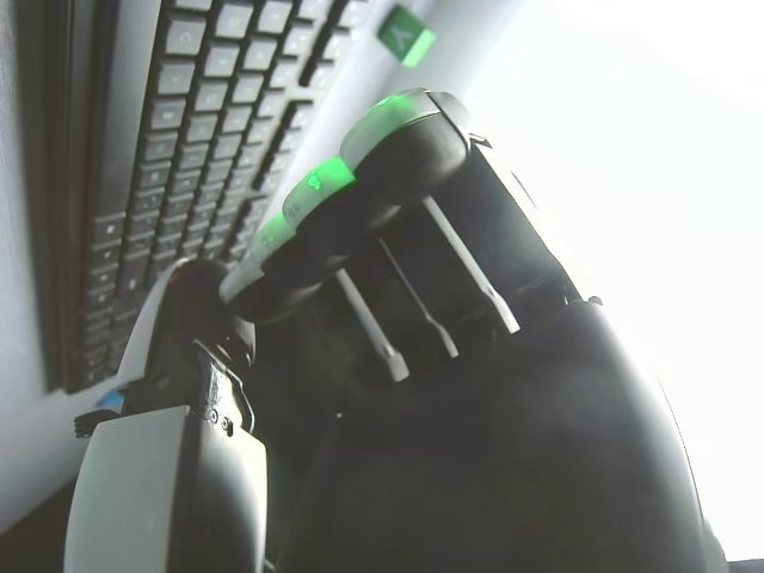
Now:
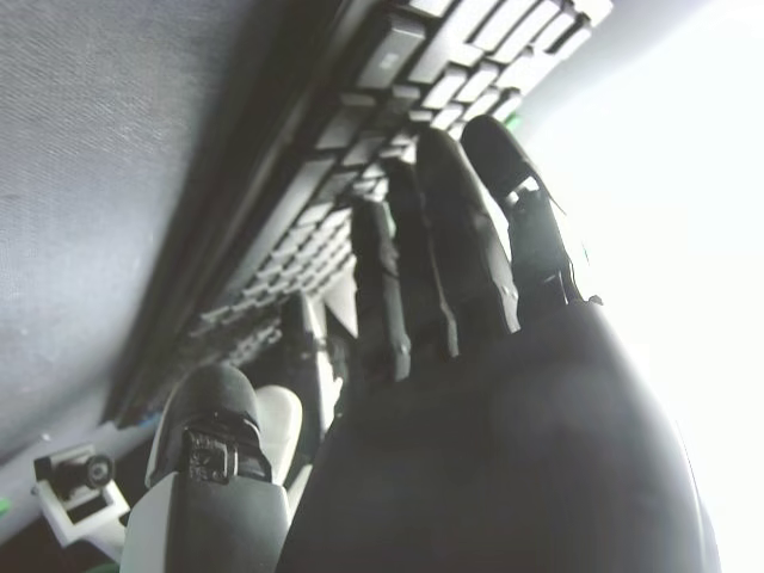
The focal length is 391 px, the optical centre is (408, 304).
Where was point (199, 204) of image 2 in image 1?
[43, 64]
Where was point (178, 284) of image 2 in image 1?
[55, 176]
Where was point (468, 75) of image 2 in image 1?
out of view
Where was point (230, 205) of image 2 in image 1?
[64, 52]
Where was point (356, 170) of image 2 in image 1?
[200, 20]
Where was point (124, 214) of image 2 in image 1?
out of view
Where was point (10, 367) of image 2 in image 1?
out of view
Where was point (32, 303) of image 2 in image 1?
out of view
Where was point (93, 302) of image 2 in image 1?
out of view
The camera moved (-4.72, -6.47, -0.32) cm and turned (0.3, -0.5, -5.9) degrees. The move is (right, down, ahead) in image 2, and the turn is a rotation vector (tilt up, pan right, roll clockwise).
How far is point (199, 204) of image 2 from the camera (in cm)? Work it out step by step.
Same point in image 1: (43, 64)
Lens distortion: too large to triangulate
Estimated depth ≈ 14.5 cm
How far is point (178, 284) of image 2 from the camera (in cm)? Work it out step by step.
Same point in image 1: (55, 176)
Lens distortion: small
Without the rotation = (55, 176) rotated by (-0.3, 0.5, 5.9) degrees = (77, 144)
Shift in y = 144 - 284 = -140 px
Pixels from centre = 144 - 304 = -160 px
Depth = (focal length × move down - pixels from centre × move ahead) / shift = (391 × (-6.47) - (-160) × (-0.32)) / (-140) = (-2529.77 - 51.2) / (-140) = -2580.97 / (-140) = 18.4 cm
